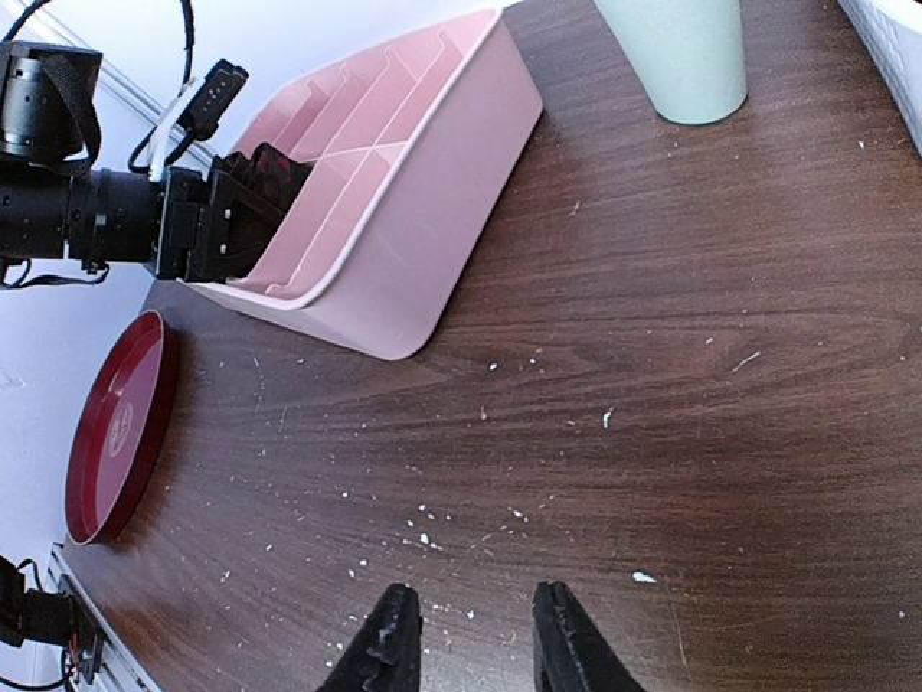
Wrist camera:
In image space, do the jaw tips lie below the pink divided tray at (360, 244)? Yes
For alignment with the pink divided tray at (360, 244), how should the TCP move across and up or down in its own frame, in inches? Left: 1.9in, up: 1.7in
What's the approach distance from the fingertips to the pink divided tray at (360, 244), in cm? 15.0cm
